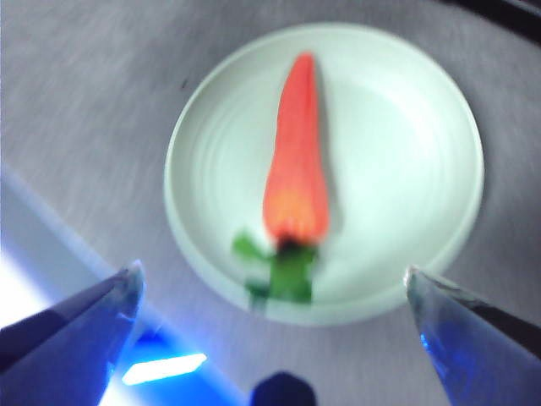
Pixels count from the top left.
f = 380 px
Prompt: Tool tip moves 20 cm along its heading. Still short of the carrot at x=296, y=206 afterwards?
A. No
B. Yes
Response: A.

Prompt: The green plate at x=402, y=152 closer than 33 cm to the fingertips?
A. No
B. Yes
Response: B.

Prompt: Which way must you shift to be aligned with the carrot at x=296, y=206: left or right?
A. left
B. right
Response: B.

